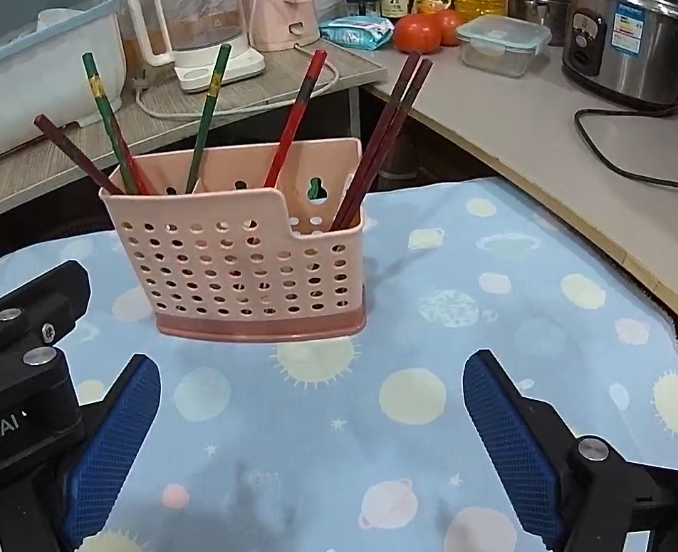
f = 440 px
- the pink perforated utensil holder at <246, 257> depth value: 0.30 meters.
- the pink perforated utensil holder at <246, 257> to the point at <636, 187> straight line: 0.45 meters.
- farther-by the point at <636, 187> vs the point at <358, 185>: 0.13 meters.
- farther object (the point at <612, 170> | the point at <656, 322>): The point at <612, 170>.
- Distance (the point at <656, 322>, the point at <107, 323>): 0.52 meters.
